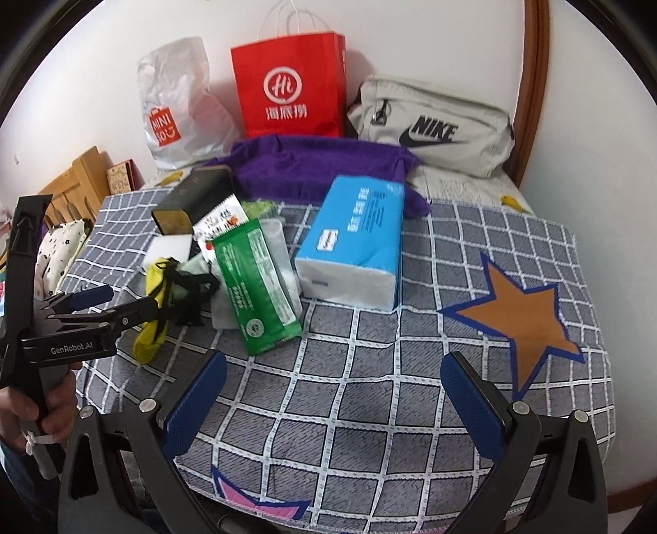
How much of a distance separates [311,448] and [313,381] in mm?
58

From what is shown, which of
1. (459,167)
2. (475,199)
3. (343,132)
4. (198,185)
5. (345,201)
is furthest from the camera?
(343,132)

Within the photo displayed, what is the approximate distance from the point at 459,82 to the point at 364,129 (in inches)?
12.47

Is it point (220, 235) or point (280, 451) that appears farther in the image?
point (220, 235)

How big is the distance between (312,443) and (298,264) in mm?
146

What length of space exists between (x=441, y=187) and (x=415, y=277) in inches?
9.27

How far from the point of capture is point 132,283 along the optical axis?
0.259m

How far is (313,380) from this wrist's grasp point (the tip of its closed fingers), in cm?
8.4

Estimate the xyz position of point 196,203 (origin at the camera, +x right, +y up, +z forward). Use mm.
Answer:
(-181, 100, 287)

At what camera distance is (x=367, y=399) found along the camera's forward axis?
0.552ft

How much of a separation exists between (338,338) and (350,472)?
0.116 m

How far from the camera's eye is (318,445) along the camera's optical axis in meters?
0.151

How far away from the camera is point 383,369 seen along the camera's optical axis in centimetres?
18.8

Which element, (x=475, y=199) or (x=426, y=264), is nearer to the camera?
(x=426, y=264)

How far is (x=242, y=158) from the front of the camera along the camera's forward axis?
0.457m

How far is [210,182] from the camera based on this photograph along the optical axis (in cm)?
31.2

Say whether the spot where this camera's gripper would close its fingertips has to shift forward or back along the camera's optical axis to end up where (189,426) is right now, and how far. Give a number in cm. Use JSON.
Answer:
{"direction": "back", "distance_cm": 6.4}

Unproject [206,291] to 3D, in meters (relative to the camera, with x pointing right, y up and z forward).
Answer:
(-0.125, -0.012, 0.227)

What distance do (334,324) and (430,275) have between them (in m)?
0.123

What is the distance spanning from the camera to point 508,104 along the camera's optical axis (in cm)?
43.6

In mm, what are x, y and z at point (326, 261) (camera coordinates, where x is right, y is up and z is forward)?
(-6, 15, 208)

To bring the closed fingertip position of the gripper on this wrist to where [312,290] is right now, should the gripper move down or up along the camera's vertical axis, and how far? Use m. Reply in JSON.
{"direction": "up", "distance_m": 0.026}

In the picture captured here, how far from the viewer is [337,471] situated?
5.59 inches

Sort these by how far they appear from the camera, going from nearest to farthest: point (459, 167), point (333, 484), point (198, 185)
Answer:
point (333, 484) → point (198, 185) → point (459, 167)

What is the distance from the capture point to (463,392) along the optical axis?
0.264 ft

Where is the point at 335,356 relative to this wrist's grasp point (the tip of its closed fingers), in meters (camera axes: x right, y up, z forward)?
(0.000, -0.030, 0.082)

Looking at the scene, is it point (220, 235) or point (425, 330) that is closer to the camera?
point (425, 330)
